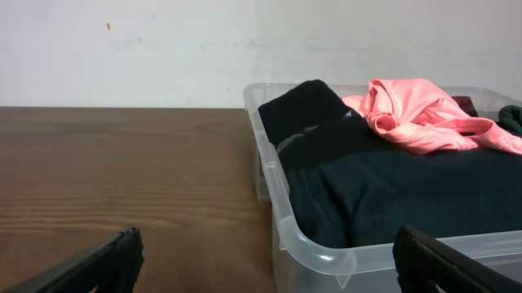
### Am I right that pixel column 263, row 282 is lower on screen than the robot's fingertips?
yes

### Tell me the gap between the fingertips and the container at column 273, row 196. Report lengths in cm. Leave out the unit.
8.1

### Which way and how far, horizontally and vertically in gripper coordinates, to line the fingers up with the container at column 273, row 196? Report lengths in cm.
0.8 right and 3.4 down

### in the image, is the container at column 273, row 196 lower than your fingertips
no

